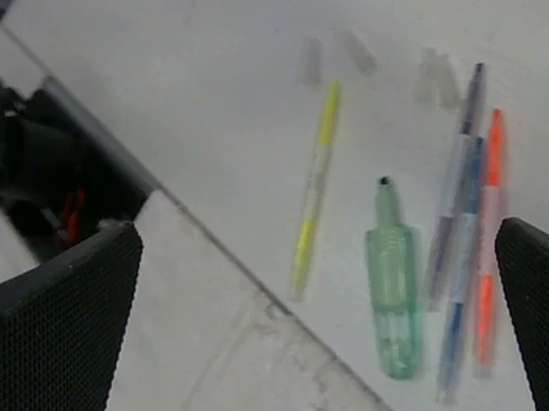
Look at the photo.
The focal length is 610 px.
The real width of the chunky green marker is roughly 0.026 m.
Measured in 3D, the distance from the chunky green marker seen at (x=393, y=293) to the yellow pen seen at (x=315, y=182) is 0.091 m.
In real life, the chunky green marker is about 0.114 m long.
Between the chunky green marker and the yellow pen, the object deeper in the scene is the yellow pen.
